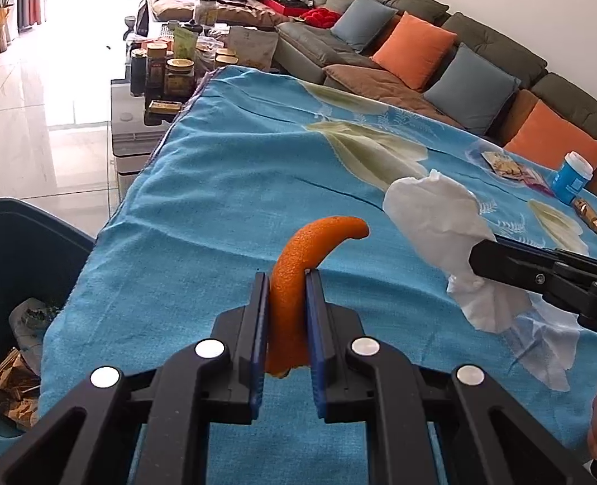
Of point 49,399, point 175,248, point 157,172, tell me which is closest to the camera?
point 49,399

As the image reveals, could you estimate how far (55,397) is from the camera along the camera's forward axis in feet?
0.412

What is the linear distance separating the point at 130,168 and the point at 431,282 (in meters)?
0.763

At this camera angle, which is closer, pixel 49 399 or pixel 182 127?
pixel 49 399

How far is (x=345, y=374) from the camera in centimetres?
8.5

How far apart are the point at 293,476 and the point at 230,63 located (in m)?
1.027

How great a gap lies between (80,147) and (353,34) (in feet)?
6.012

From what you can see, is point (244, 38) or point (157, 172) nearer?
point (157, 172)

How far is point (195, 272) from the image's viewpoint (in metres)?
0.205

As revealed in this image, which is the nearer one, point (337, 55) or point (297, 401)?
point (297, 401)

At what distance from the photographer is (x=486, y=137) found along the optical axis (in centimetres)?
145.1

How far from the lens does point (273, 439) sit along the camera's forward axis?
149 mm

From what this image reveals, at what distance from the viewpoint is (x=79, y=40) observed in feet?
7.043

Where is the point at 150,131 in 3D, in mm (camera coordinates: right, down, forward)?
(-424, -307, 881)

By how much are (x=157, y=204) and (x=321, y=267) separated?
0.402ft

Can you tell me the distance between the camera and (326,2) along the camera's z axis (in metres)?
2.332

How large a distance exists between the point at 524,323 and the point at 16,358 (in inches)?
19.52

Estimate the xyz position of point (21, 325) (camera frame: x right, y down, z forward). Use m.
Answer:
(-0.309, 0.109, 0.288)

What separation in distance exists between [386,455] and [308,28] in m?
2.546

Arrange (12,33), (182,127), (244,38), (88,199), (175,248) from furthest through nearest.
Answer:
(12,33)
(88,199)
(244,38)
(182,127)
(175,248)

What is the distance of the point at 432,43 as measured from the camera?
1580 mm

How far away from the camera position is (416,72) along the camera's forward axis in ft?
5.581

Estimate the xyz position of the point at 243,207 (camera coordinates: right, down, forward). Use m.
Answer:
(-0.041, -0.026, 0.254)
